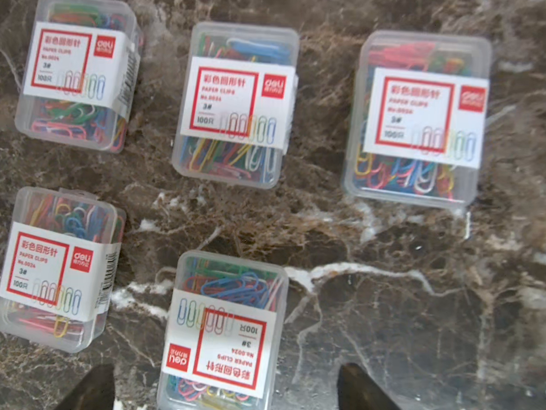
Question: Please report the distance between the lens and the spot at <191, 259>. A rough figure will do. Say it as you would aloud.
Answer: one hundred thirty-six millimetres

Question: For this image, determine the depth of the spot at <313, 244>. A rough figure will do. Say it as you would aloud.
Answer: one hundred sixty-one millimetres

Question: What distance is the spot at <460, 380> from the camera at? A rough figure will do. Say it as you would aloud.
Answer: one hundred sixty millimetres

